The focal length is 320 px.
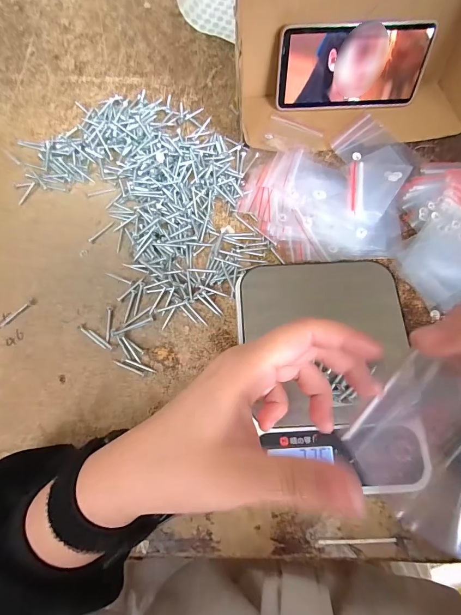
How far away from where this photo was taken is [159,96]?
0.401 metres

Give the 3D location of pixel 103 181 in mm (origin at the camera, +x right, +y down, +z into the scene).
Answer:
(-143, -142, 360)

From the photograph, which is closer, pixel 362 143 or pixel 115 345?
pixel 115 345

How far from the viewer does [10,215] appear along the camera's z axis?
34.6 centimetres

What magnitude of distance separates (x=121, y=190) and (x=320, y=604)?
411 mm

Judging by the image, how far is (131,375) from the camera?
295 mm

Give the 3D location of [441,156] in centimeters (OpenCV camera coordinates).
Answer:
(24.7, -17.6, 37.4)

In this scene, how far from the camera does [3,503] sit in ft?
0.600

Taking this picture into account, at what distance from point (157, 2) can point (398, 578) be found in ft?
2.496

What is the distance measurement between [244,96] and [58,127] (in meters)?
0.228

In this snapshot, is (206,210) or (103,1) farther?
(103,1)

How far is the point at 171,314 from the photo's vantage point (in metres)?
0.310

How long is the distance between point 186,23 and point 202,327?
438 mm

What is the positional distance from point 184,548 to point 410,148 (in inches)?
18.32

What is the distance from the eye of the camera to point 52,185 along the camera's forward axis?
0.356 m

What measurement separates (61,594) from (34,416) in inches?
5.98

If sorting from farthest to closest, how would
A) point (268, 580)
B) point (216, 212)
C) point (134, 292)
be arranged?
point (216, 212), point (134, 292), point (268, 580)

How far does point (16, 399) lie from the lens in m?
0.286

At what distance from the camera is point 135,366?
29.2 centimetres

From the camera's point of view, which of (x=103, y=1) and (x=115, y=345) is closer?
(x=115, y=345)

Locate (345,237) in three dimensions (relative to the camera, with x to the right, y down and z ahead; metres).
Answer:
(0.121, -0.073, 0.335)

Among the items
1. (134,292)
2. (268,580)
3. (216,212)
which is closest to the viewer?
(268,580)

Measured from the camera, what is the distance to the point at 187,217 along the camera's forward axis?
33.4 centimetres
